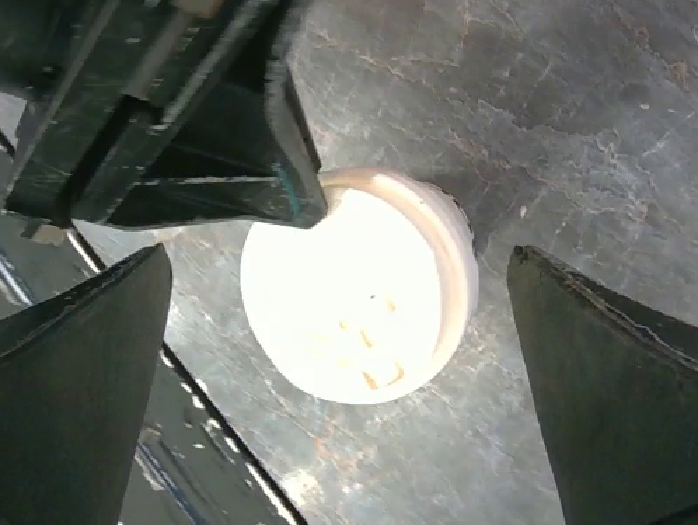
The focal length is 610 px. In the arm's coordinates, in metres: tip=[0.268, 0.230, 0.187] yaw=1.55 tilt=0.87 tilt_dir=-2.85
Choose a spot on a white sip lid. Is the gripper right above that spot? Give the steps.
White sip lid: pixel (358, 285)
Where the gripper would land: (399, 228)
Offset right in the picture ≈ -0.016 m
Offset up in the picture ≈ -0.021 m
Picture right, in the arm's axes = (cos(yaw), sin(yaw)) = (cos(1.55), sin(1.55)) = (0.021, 1.000)
Picture up, in the arm's axes = (-sin(yaw), cos(yaw)) = (-1.000, 0.021)
Move = offset right × picture right + offset up × picture up = -0.016 × (0.021, 1.000) + (-0.021) × (-1.000, 0.021) = (0.021, -0.016) m
Target = tip + move = (0.268, 0.230) + (0.021, -0.016) = (0.289, 0.214) m
Length of the move = √(0.021² + (-0.016)²) = 0.026 m
Lined up (within 0.02 m)? 0.026 ≥ 0.02, so no
